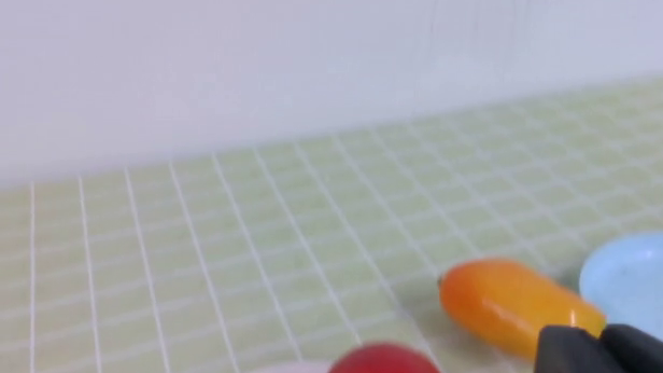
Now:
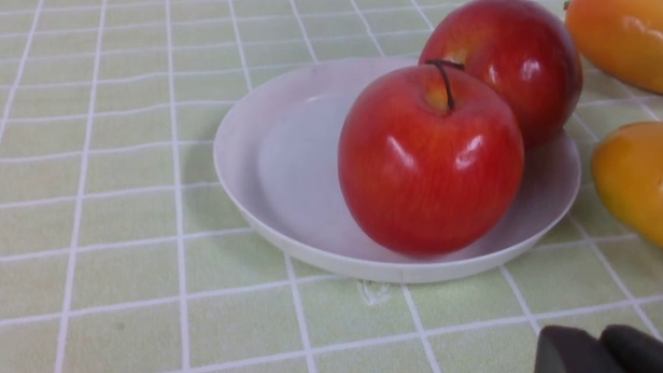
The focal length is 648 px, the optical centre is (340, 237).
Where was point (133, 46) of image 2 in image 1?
[65, 362]
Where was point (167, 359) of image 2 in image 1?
out of view
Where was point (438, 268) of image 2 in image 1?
out of view
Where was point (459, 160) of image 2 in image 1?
out of view
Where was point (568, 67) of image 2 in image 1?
out of view
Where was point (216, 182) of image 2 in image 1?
out of view
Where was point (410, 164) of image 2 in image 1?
out of view
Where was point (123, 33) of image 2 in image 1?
[53, 346]
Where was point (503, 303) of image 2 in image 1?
out of view
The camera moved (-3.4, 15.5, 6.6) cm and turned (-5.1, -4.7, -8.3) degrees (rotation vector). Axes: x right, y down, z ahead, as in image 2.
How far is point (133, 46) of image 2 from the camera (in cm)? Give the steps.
Match in image 1: (65, 362)
Lens distortion: small
Without the rotation = (65, 362) rotated by (5.1, 4.7, 8.3) degrees = (118, 265)
Parallax in y = 265 - 46 = 219 px
Pixels from centre = 265 - 237 = 28 px
Depth = (focal length × move down - pixels from centre × move ahead) / parallax = (648 × 15.5 - 28 × 6.6) / 219 = (10044 - 184.8) / 219 = 9859.2 / 219 = 45.0 cm
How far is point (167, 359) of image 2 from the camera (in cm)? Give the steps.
Match in image 1: out of view, so can't triangulate
Depth ≈ 26.1 cm
